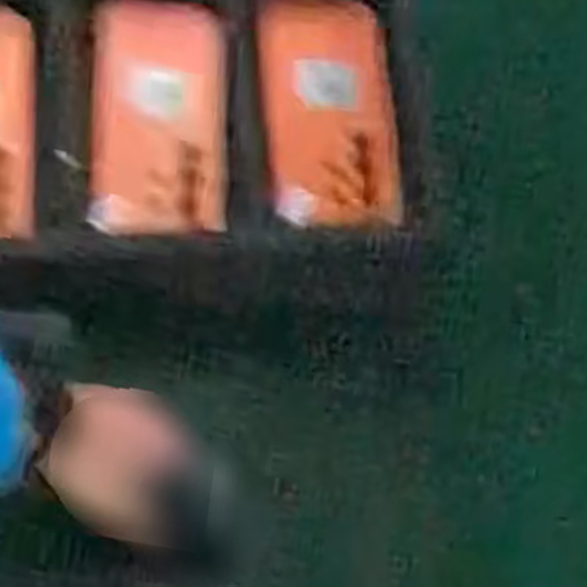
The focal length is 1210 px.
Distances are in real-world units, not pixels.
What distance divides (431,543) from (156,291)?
0.23m

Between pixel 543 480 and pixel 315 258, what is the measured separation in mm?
203

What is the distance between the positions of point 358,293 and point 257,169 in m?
0.11

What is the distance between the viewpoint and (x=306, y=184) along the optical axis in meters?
0.81

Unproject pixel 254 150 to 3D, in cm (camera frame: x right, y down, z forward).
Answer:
(-2.6, -9.3, 81.5)

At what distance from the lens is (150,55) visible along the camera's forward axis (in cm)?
82.8

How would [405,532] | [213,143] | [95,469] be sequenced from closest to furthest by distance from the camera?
[95,469] < [405,532] < [213,143]

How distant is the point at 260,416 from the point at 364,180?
6.86 inches

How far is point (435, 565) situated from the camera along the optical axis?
0.71 meters

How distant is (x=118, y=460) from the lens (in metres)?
0.64

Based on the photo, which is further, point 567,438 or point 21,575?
point 567,438

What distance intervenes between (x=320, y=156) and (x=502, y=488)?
0.25m

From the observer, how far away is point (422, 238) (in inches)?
31.60

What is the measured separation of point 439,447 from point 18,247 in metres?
0.29

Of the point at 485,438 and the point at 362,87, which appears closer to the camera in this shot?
the point at 485,438

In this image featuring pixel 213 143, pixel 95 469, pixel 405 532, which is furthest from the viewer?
pixel 213 143

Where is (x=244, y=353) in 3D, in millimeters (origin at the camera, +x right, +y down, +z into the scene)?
(-31, 38, 772)

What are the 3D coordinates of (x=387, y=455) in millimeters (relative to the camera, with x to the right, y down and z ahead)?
(59, 100, 748)

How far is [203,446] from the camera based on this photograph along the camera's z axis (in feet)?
2.34

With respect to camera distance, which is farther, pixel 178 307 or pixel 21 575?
pixel 178 307

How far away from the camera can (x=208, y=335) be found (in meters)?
0.77

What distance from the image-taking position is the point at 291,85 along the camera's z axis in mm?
838

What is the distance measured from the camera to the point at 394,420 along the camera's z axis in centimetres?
76.0
